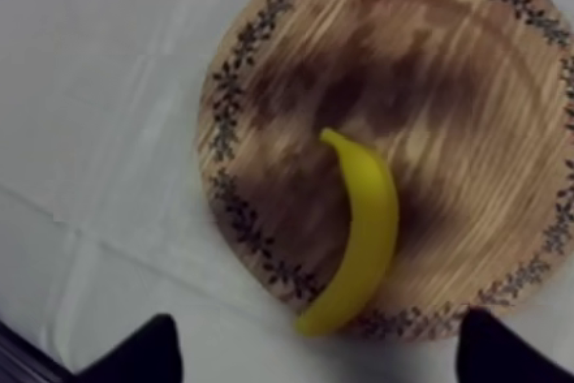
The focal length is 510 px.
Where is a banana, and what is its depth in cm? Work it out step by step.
Position in the image: (349, 292)
Edge pixels: (340, 327), (364, 147)
Size in the image = √((364 - 340)² + (327 - 147)²) = 182 px
Physical size ≈ 12.7 cm
Depth = focal length · physical size / size in the image = 510 · 12.7 / 182 = 35.6 cm
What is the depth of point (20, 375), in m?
0.423
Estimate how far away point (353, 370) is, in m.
0.379
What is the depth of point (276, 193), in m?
0.374
